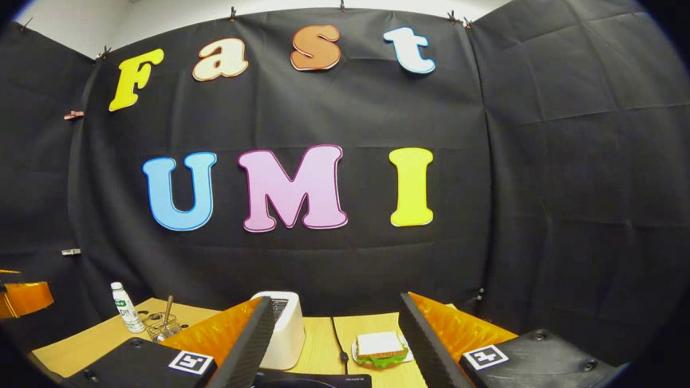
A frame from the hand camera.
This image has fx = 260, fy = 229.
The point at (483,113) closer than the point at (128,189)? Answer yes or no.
No.

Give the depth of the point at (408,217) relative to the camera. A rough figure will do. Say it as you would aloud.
Ninety-four centimetres.

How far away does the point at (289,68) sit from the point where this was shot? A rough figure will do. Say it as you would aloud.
Eighty-eight centimetres.

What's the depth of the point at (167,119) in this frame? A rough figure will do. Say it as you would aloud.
Eighty-two centimetres.

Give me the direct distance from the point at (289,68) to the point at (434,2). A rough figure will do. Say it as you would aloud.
Ninety-seven centimetres.

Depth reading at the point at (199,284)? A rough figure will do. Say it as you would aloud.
Eighty-seven centimetres.

